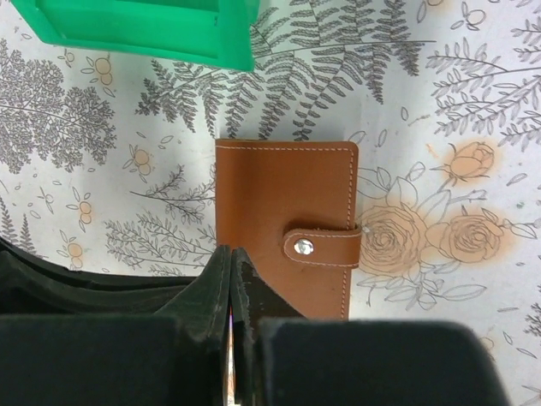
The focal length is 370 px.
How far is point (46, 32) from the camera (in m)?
0.189
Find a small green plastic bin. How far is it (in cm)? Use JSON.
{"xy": [188, 30], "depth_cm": 16.3}
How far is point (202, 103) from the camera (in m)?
0.213
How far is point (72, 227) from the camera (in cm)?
26.8
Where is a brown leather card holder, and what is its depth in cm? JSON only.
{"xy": [287, 182], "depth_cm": 19.1}
